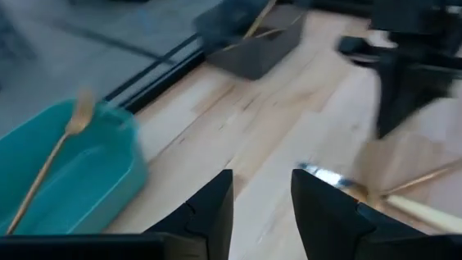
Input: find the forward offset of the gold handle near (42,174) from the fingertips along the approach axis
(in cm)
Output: 16.4 cm
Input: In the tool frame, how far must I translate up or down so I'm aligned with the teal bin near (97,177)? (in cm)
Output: down: 11.2 cm
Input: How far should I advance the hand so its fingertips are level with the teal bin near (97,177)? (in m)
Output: 0.204 m
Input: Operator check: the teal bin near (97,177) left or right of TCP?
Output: left
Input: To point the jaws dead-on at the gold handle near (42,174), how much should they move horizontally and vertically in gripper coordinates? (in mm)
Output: left: 230 mm; down: 86 mm
